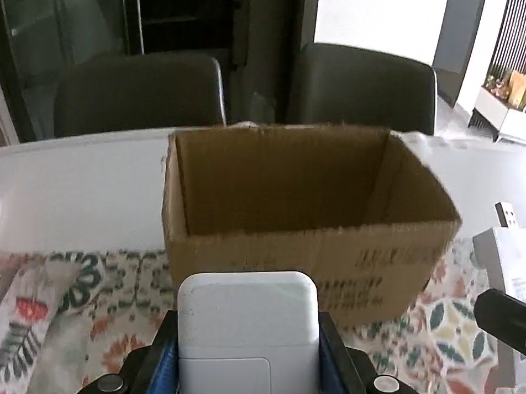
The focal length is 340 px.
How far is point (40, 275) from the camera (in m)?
0.31
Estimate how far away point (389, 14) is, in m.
1.12
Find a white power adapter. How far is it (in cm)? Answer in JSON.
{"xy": [246, 329], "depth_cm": 9.5}
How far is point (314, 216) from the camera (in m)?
0.41
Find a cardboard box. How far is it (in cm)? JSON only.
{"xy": [338, 205], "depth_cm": 39.5}
